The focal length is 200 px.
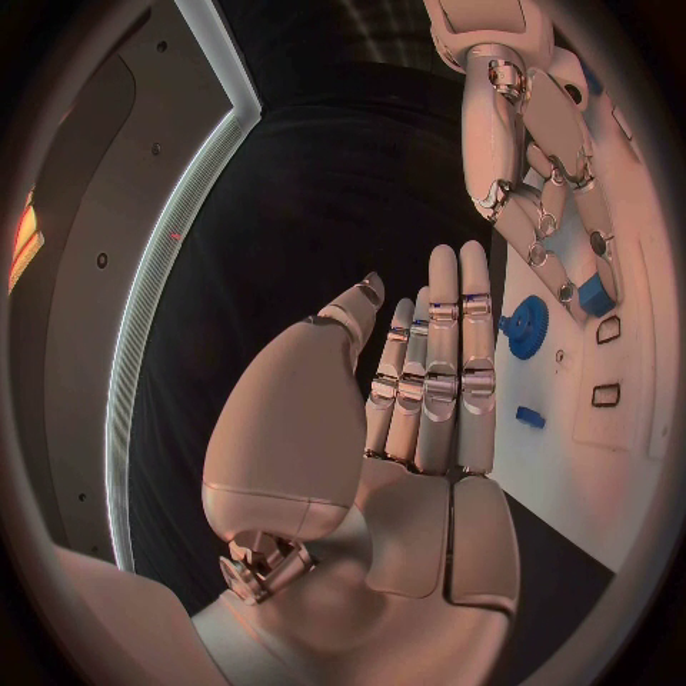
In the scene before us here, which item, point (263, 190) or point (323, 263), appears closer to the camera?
point (323, 263)

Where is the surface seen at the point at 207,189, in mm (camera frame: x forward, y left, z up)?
(972, 961, 858)

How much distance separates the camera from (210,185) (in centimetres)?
98.3

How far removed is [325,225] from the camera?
2.276 ft

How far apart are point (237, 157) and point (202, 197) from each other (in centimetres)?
34.7

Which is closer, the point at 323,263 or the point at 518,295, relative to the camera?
the point at 518,295

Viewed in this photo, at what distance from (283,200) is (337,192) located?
0.26m

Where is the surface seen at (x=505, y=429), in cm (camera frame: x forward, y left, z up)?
(16.8, -18.0, -7.8)

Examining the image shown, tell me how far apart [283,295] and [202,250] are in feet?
2.08

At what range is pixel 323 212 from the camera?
71.0 cm

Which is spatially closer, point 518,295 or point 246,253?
point 518,295

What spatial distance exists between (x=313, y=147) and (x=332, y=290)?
755 millimetres

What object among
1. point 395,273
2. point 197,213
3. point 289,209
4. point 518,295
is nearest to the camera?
point 518,295

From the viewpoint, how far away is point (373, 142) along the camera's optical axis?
76.9 cm

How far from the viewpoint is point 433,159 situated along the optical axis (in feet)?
2.25

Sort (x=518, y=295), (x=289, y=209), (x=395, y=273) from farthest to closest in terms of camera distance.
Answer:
(x=289, y=209)
(x=395, y=273)
(x=518, y=295)

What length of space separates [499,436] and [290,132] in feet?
4.99

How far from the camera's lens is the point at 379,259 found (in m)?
0.62

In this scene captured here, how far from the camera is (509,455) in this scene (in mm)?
146

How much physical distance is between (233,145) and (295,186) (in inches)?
37.67

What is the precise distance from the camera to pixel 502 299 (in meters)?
0.24

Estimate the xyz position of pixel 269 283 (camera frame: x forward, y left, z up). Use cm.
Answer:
(68.2, 29.0, 18.1)

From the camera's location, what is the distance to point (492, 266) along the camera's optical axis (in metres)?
0.28
